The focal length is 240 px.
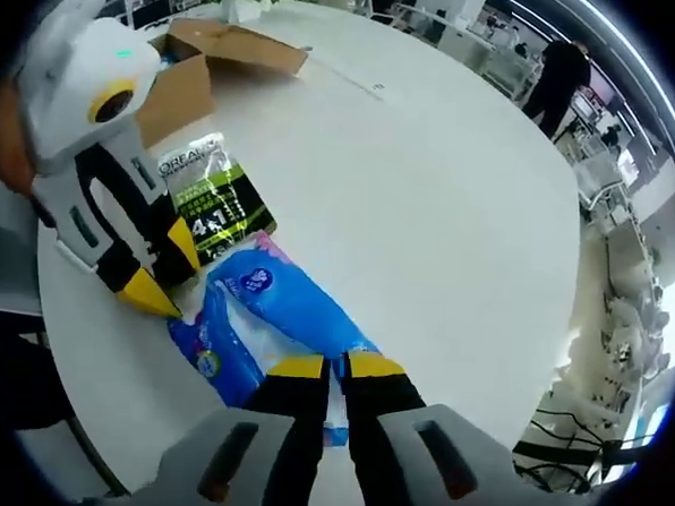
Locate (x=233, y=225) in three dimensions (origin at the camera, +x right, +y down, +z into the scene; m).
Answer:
(-0.089, -0.023, 0.190)

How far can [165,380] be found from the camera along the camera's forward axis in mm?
130

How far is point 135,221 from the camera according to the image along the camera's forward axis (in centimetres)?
12.3

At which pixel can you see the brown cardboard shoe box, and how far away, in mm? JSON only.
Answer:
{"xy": [189, 80], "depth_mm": 184}

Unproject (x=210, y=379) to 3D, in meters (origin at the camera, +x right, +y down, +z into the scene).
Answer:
(-0.072, 0.073, 0.109)

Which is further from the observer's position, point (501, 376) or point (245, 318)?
point (501, 376)

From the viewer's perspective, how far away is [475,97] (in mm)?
423

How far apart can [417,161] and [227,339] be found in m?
0.27

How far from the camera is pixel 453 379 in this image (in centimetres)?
17.0

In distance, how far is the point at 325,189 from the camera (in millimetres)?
223

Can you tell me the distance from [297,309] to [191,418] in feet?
0.43

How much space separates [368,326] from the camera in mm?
179

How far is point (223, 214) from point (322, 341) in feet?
0.47

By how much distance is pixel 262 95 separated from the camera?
27.4 centimetres

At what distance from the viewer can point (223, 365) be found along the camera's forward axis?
11.0cm

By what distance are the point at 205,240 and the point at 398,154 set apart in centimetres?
23.0

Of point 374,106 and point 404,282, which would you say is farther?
point 374,106

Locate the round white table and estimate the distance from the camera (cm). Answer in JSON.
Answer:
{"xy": [444, 205], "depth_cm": 24.4}

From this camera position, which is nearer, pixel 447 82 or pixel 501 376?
pixel 501 376
